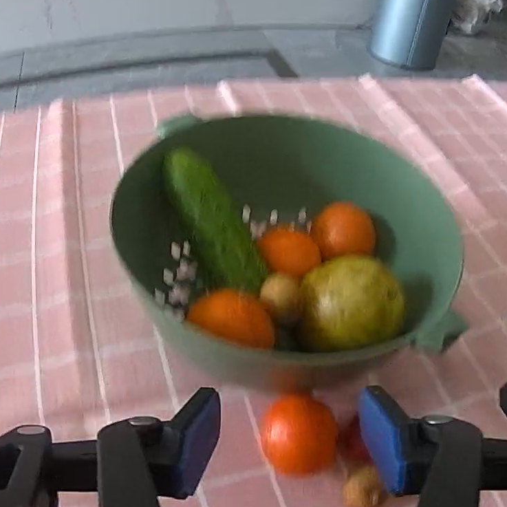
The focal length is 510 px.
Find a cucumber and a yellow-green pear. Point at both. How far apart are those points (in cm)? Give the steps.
Cucumber: at (212, 222), depth ≈ 28.6 cm
Yellow-green pear: at (353, 305), depth ≈ 25.9 cm
Offset in the image plane ≈ 8.8 cm
Depth offset = 28.6 - 25.9 = 2.7 cm
Straight-line distance = √(offset in the image plane² + depth offset²) = √(8.8² + 2.7²) = 9.2 cm
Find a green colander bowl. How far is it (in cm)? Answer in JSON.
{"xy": [433, 206], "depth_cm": 30.5}
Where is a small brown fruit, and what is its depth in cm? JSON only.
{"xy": [362, 494], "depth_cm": 23.5}
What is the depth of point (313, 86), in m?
0.532
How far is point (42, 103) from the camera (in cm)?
116.3
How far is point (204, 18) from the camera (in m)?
1.508
